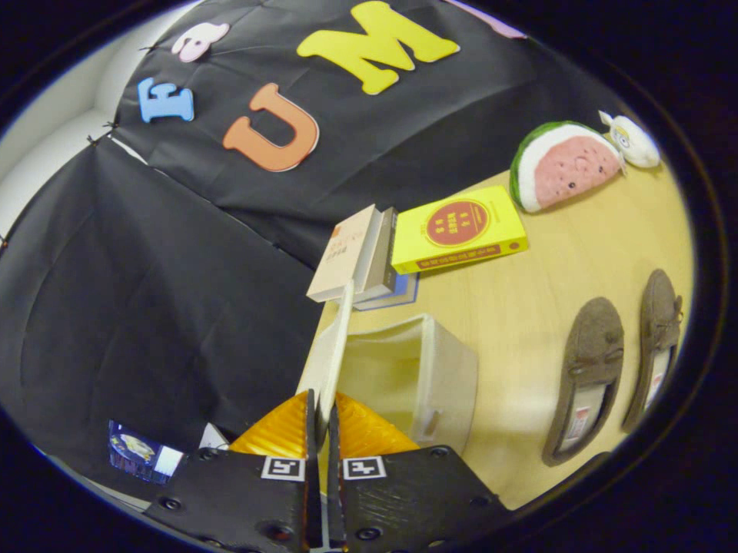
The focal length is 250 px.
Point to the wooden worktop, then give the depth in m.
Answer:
(522, 307), 0.339 m

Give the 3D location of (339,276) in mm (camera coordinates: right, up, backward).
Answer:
(-63, -1, -530)

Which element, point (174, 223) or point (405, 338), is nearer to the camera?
point (405, 338)

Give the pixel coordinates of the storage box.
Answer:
(422, 376)

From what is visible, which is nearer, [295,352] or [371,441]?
[371,441]

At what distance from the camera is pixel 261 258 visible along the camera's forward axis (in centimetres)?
94.8

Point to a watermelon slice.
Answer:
(564, 165)

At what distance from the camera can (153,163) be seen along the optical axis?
70.9cm

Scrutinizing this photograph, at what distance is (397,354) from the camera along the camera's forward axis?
0.359 m

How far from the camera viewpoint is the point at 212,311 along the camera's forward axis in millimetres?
807

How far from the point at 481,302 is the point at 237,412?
973mm

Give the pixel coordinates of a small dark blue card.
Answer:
[137, 453]

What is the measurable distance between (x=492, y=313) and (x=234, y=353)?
2.905 feet

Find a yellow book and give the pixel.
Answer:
[460, 229]

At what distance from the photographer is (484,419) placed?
26.0 cm

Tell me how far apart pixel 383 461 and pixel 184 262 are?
1.037 metres

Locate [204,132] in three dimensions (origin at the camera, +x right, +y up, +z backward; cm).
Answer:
(-58.1, 63.7, -61.2)

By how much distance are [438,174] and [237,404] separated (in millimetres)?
1187

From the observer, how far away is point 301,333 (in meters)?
0.966

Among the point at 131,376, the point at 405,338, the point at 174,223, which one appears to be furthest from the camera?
the point at 174,223

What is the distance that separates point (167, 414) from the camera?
55.1 centimetres

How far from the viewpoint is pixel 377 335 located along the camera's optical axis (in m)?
0.303
